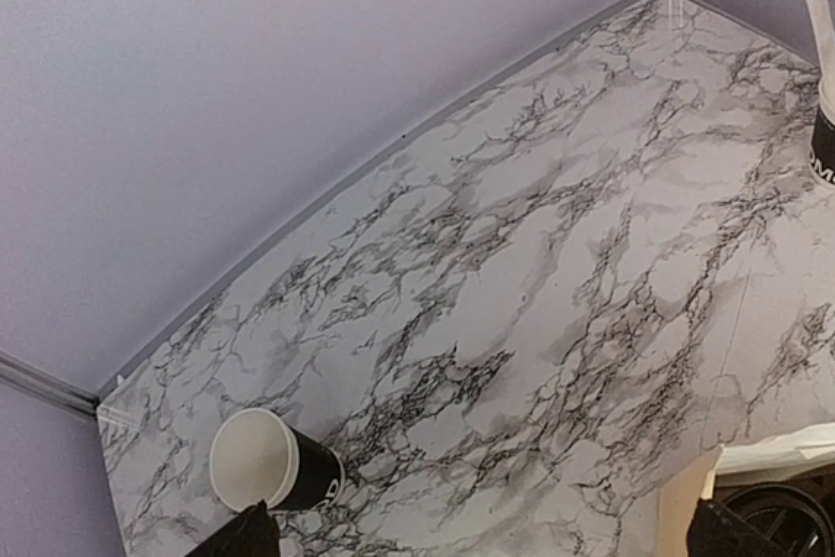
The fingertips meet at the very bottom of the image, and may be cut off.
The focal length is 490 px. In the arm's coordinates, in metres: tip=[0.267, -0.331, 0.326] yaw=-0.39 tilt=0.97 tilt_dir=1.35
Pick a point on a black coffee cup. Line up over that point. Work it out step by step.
Black coffee cup: at (261, 461)
Going straight down, the gripper lands at: (578, 534)
Error right in the image ≈ -0.239 m
Error up in the image ≈ 0.053 m
Image right, in the arm's axes = (cos(yaw), sin(yaw)) = (cos(-0.39), sin(-0.39)) = (0.925, -0.380)
Image up, in the arm's axes = (-sin(yaw), cos(yaw)) = (0.380, 0.925)
Move = error right × image right + error up × image up = -0.239 × (0.925, -0.380) + 0.053 × (0.380, 0.925) = (-0.201, 0.140) m
Target = tip + move = (0.267, -0.331) + (-0.201, 0.140) = (0.066, -0.191) m
Distance to move = √((-0.201)² + 0.140²) = 0.245 m
Lined up already (within 0.02 m)? 0.245 ≥ 0.02, so no
